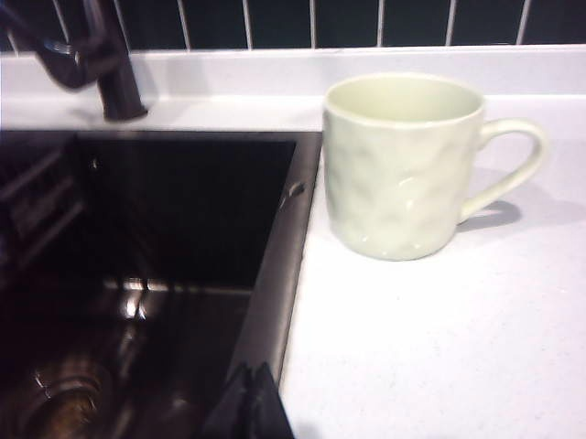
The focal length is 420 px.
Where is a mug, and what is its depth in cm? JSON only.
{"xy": [403, 165], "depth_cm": 21.6}
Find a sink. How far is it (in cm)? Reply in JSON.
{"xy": [166, 230], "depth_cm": 47.9}
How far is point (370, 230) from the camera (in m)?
0.250
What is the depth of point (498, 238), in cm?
27.4
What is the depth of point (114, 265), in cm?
51.8
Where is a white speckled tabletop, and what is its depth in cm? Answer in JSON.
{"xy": [439, 347], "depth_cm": 20.5}
